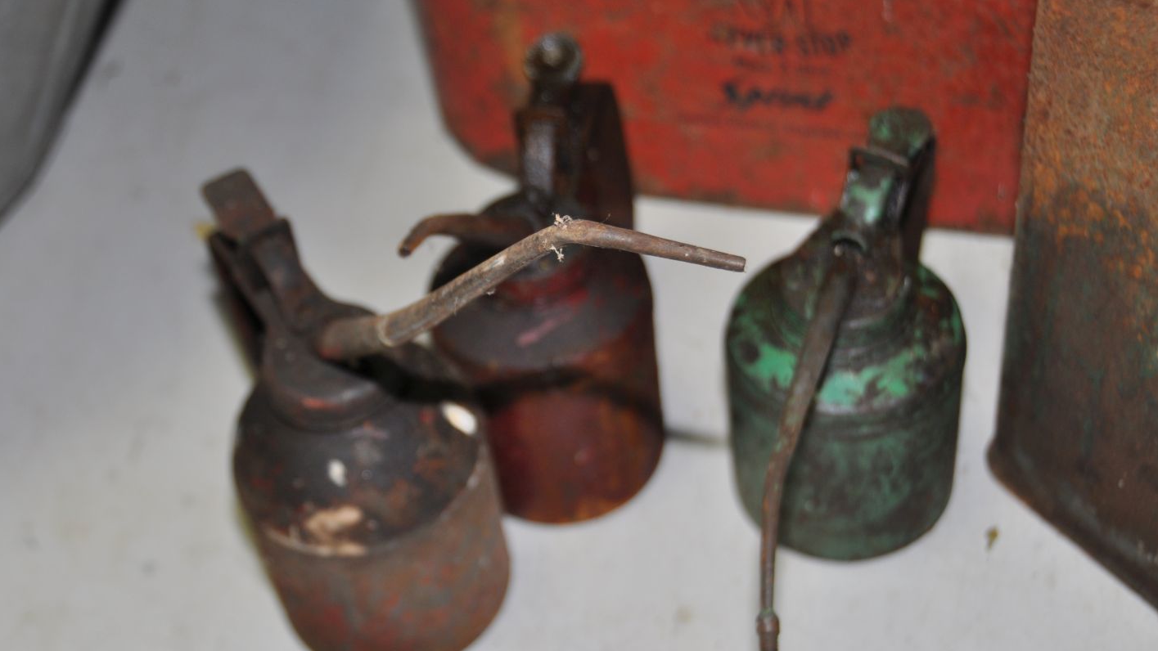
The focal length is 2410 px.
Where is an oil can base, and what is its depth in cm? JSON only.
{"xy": [401, 585], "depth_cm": 77.7}
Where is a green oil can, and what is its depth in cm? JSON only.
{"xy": [850, 370], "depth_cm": 75.6}
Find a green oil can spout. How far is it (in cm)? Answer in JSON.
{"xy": [795, 421], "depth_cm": 71.3}
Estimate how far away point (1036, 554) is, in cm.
81.1
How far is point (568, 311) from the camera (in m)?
0.79
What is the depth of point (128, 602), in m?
0.86
